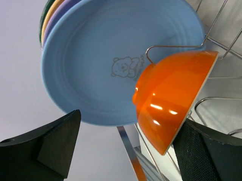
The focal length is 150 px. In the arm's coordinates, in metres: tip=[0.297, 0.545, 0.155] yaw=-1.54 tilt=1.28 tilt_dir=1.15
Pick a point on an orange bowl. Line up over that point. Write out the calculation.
Orange bowl: pixel (170, 102)
Where the gripper would land: (222, 92)
Gap right in the picture ≈ 0.035 m, after correcting for the viewing angle (in raw pixels, the point is left of the landing spot)
Gap up in the picture ≈ 0.023 m, after correcting for the viewing angle (in raw pixels, the point is below the landing spot)
Picture right, in the arm's axes = (cos(yaw), sin(yaw)) = (cos(-1.54), sin(-1.54)) = (0.031, -1.000)
Picture up, in the arm's axes = (-sin(yaw), cos(yaw)) = (1.000, 0.031)
Move = gap right × picture right + gap up × picture up = 0.035 × (0.031, -1.000) + 0.023 × (1.000, 0.031) = (0.024, -0.034) m
Goal = tip + move = (0.297, 0.545) + (0.024, -0.034) = (0.321, 0.511) m
Distance to move = √(0.024² + (-0.034)²) = 0.042 m
Lined up to begin with (within 0.02 m)? 0.042 ≥ 0.02, so no
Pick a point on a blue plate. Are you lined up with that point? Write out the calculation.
Blue plate: pixel (113, 56)
Where the gripper would land: (222, 92)
Gap right in the picture ≈ -0.057 m
Gap up in the picture ≈ 0.043 m
Picture right, in the arm's axes = (cos(yaw), sin(yaw)) = (cos(-1.54), sin(-1.54)) = (0.031, -1.000)
Picture up, in the arm's axes = (-sin(yaw), cos(yaw)) = (1.000, 0.031)
Move = gap right × picture right + gap up × picture up = -0.057 × (0.031, -1.000) + 0.043 × (1.000, 0.031) = (0.041, 0.058) m
Goal = tip + move = (0.297, 0.545) + (0.041, 0.058) = (0.338, 0.603) m
Distance to move = √(0.041² + 0.058²) = 0.071 m
Lined up (within 0.02 m)? 0.071 ≥ 0.02, so no
